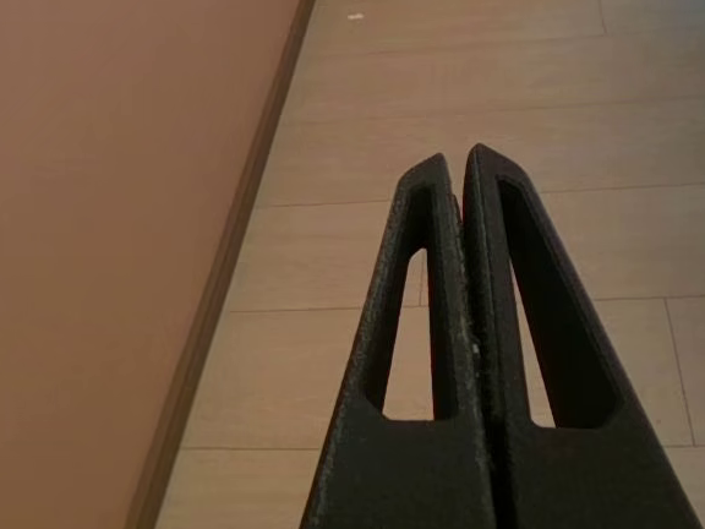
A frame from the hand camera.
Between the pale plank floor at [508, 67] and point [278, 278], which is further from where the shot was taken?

Looks like the pale plank floor at [508, 67].

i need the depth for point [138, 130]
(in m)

Somewhere near 0.824 m.

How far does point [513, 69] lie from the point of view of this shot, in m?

Roughly 1.242 m.

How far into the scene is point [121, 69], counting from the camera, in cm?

About 78.8 cm from the camera.

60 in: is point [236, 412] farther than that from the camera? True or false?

False.

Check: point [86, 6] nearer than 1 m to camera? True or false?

True.

